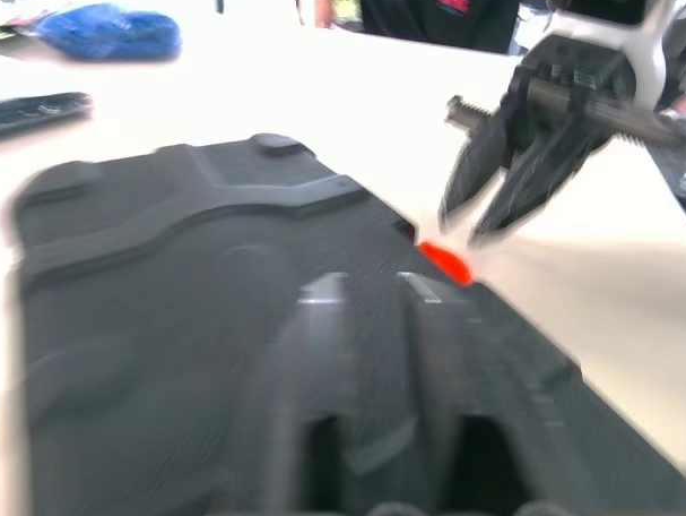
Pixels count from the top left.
Operator: Is it the spot at pixel <459, 122> or the lid at <179, 309> that's farther from the camera?
Options: the spot at pixel <459, 122> | the lid at <179, 309>
Robot: the spot at pixel <459, 122>
Operator: Say how far the spot at pixel <159, 19> is from the lid at <179, 309>.
Options: 0.54 m | 1.12 m
Robot: 0.54 m
Operator: From the camera's viewpoint, is the spot at pixel <463, 304> closer in than the spot at pixel <571, 13>?
Options: Yes | No
Robot: Yes
Operator: Tell me the distance from the viewpoint to the spot at pixel <202, 381>.
Options: 0.11 m | 0.22 m | 0.15 m | 0.33 m
Robot: 0.11 m
